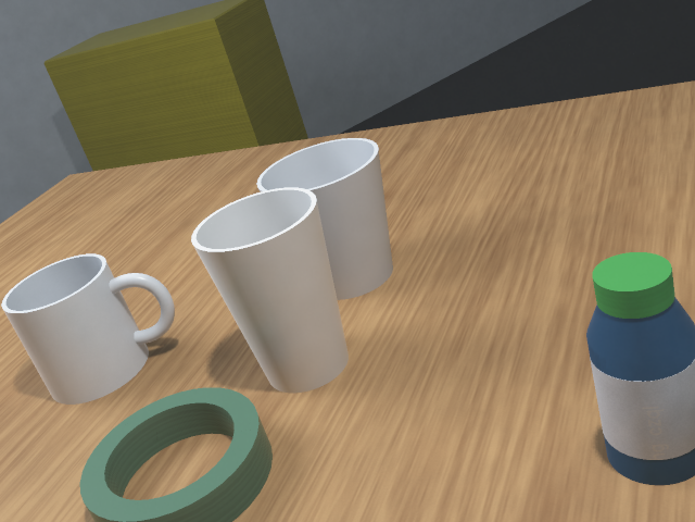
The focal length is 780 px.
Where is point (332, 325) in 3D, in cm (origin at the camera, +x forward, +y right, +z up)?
(47.4, -0.9, -3.9)

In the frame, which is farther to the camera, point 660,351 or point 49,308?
point 49,308

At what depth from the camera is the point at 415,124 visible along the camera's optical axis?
856 millimetres

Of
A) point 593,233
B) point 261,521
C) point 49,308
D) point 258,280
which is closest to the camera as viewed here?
point 261,521

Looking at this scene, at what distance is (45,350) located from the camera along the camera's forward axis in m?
0.523

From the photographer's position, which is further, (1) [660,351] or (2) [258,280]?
(2) [258,280]

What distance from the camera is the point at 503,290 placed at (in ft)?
1.707

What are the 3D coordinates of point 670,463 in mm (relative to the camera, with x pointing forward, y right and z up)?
(344, 138, -87)

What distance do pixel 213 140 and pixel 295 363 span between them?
1547 mm

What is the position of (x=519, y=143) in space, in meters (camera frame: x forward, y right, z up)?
(0.729, 0.158, 0.108)

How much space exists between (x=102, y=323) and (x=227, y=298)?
0.412ft

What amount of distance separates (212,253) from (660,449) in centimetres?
24.2

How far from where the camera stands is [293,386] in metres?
0.481

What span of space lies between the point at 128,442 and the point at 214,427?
5.1cm

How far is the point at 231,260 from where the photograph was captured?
429mm

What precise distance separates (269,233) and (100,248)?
1.200ft

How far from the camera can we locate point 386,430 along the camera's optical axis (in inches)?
16.97

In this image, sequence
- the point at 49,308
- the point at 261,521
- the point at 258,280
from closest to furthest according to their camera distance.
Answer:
1. the point at 261,521
2. the point at 258,280
3. the point at 49,308

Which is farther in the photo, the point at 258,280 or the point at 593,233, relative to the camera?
the point at 593,233

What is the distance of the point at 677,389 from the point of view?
32.7 cm

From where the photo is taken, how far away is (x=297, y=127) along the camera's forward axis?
207.6cm

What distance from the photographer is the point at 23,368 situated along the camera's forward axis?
24.20 inches

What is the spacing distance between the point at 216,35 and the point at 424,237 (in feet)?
4.316
